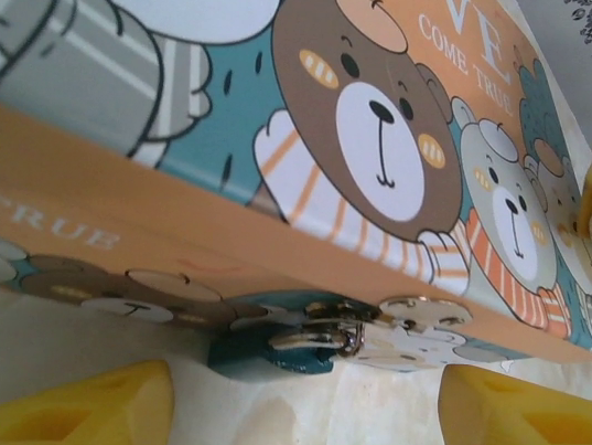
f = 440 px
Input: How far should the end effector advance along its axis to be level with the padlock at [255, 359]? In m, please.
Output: Approximately 0.010 m.
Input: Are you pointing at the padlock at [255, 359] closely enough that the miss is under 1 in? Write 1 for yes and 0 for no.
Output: 1
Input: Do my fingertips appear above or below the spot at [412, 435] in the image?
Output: Above.
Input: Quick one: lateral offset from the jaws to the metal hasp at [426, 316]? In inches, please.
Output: Right: 1.0 in.
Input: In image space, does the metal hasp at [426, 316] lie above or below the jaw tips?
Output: Above.
